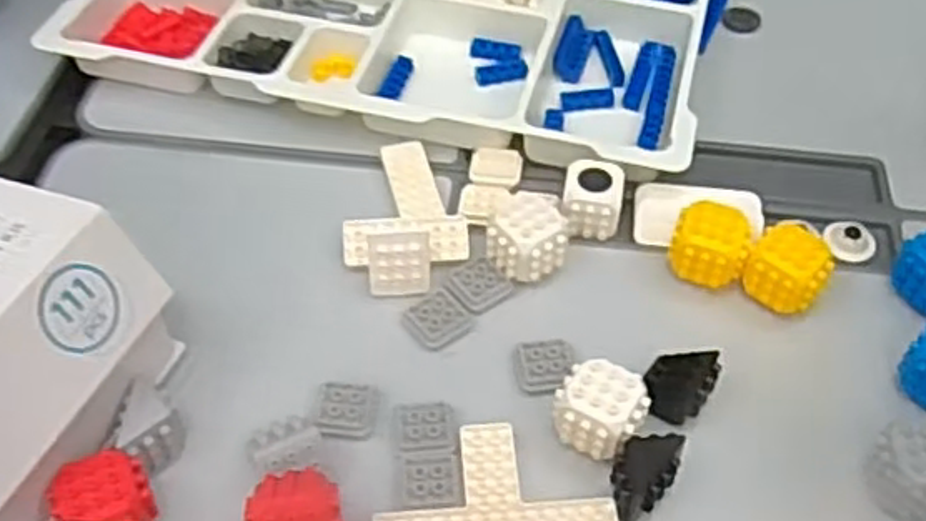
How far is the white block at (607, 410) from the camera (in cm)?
44.6
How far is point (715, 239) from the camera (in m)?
0.49
